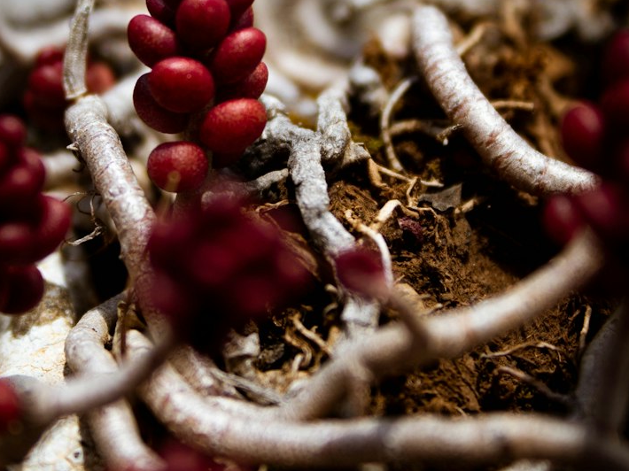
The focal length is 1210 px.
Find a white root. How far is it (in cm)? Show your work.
Position in the image: (484, 114)
Edges: (412, 18), (553, 193)
Size in the image = sqrt((553 - 412)^2 + (193 - 18)^2) = 225 px
Real size: about 2.1 cm
Distance from the camera = focal length * real size / size in the image = 1210 * 2.1 / 225 = 11.3 cm
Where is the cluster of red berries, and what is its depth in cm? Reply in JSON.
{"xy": [199, 58], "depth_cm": 10.5}
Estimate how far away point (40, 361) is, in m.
0.11
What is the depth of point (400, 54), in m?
0.13
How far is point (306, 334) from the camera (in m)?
0.11
